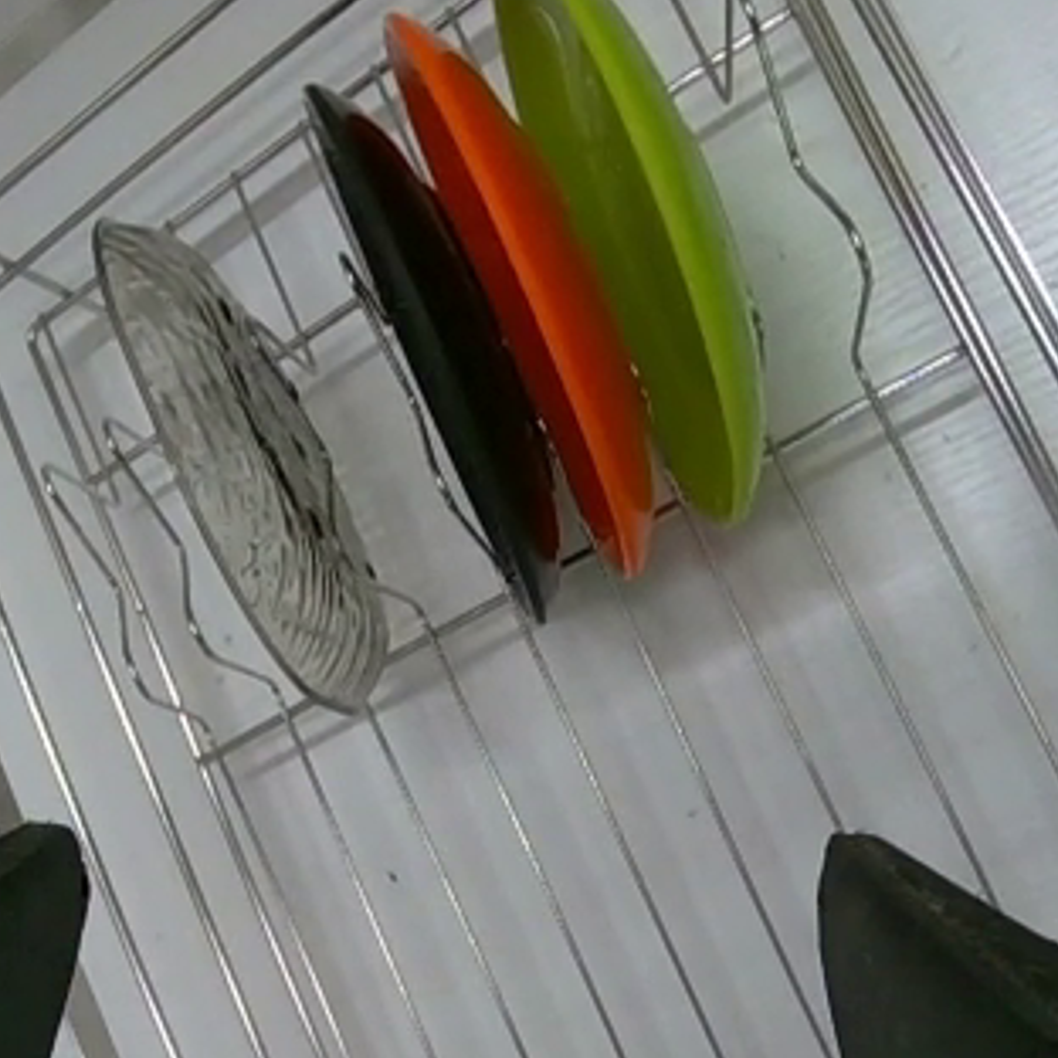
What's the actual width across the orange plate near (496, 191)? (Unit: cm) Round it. About 2 cm across.
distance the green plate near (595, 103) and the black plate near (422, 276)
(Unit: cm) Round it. About 5 cm apart.
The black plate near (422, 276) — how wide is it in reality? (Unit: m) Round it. My estimate is 0.02 m.
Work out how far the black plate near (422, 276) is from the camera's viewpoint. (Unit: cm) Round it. Maybe 29 cm.
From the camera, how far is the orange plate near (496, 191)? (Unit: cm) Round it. 27 cm from the camera.
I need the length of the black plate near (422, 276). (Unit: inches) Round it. Estimated 5 in.
